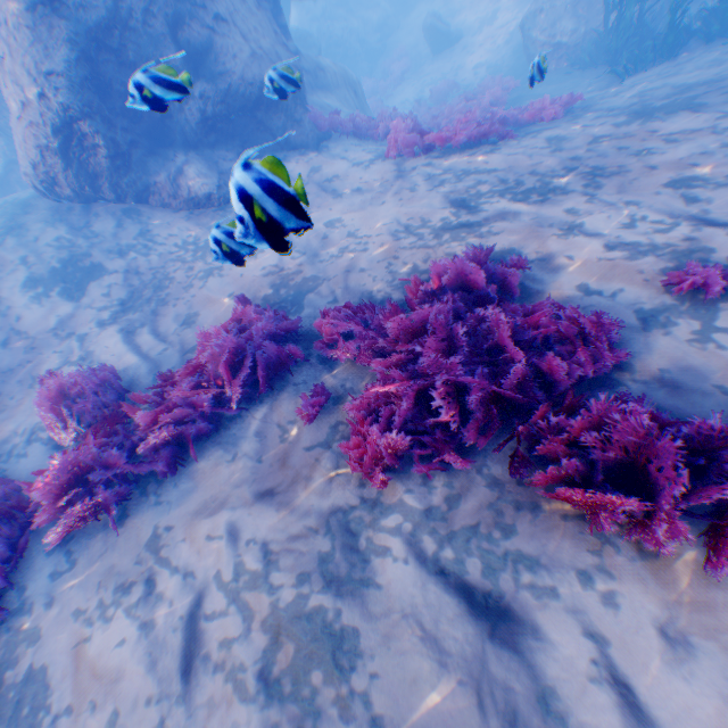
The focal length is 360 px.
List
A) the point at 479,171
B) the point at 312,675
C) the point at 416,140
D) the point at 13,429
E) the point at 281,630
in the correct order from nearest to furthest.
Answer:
the point at 312,675 → the point at 281,630 → the point at 13,429 → the point at 479,171 → the point at 416,140

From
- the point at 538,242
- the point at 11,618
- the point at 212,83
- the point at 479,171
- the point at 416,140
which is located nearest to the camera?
the point at 11,618

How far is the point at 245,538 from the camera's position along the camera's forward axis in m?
3.28

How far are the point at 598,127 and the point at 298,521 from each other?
329 inches

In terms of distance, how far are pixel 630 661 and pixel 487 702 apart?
0.85 meters

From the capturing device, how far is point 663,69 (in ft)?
29.5

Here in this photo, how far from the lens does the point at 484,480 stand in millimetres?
2988

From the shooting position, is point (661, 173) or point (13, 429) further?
point (13, 429)

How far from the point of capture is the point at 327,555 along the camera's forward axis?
2.97m

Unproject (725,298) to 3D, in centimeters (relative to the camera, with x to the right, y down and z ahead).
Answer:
(340, -62, 343)

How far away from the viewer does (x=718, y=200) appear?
14.1 feet

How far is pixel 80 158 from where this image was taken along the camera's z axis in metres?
7.88

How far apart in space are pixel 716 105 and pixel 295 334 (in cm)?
773

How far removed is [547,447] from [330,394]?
7.38 ft

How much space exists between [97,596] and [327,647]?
2324mm

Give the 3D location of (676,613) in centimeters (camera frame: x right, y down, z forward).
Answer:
(185, 148, 215)

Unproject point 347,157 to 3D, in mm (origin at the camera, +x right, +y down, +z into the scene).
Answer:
(-424, -5309, 9359)

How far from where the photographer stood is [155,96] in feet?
12.2

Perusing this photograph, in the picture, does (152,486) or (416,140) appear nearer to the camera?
(152,486)

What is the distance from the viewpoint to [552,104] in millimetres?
9125

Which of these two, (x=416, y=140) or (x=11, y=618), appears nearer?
(x=11, y=618)

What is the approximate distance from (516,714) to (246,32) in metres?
12.6

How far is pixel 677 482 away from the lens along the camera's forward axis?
199 cm
